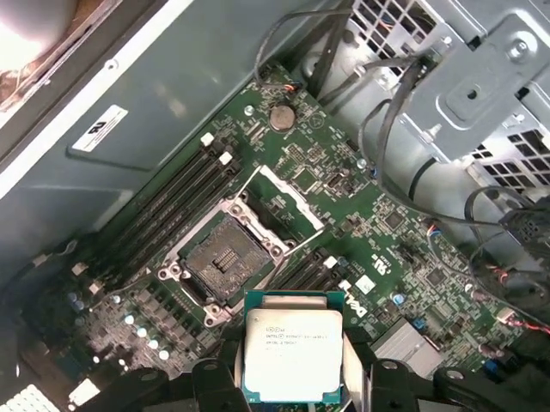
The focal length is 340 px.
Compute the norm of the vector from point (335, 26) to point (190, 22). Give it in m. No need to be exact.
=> 0.16 metres
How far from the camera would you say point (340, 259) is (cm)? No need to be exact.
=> 28 centimetres
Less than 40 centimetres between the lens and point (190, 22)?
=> yes
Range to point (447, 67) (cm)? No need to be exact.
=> 19 centimetres
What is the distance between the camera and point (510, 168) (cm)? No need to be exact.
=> 25 centimetres
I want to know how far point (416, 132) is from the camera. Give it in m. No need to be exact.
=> 0.20 metres
